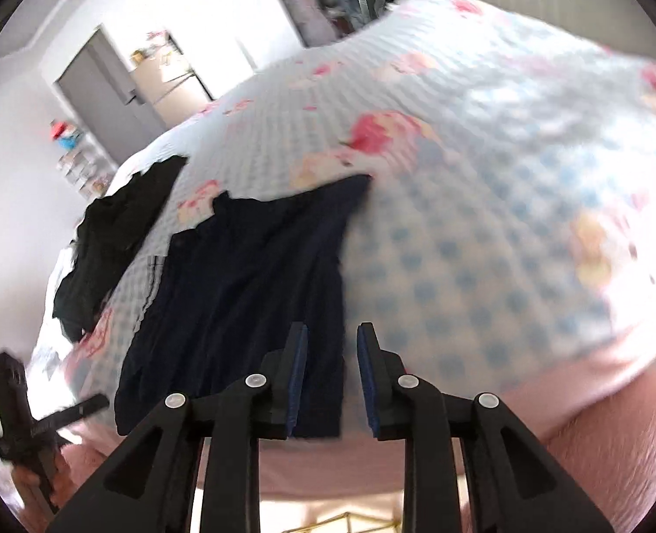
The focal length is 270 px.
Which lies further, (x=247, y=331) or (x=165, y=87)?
(x=165, y=87)

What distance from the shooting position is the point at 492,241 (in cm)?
16.9

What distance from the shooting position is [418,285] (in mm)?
183

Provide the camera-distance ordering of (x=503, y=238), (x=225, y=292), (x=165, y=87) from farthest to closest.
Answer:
(x=165, y=87)
(x=225, y=292)
(x=503, y=238)

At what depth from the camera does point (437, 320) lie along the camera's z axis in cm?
16.4

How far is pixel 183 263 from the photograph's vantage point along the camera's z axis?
0.309 m

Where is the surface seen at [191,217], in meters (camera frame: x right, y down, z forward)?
(-0.239, -0.085, 0.421)

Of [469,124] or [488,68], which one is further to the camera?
[488,68]

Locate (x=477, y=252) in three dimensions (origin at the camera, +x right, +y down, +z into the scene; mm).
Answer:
(107, -9, 171)

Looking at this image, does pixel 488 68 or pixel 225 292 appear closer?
pixel 225 292

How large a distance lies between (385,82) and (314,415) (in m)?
0.563

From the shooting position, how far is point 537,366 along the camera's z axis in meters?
0.118

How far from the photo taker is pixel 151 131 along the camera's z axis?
205.4 centimetres

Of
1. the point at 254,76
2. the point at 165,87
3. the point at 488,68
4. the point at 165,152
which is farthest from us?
the point at 165,87

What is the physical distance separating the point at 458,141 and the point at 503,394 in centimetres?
26.8

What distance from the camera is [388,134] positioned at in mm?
328

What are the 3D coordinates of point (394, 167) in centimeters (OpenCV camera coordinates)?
(7.4, -11.0, 27.9)

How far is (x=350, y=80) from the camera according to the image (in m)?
0.529

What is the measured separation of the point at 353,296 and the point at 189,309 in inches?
7.22

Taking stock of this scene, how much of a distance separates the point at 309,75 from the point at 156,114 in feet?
7.329

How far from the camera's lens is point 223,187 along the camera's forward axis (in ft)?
1.422

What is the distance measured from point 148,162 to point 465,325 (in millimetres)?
1197

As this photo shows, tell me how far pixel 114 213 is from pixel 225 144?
0.327 meters
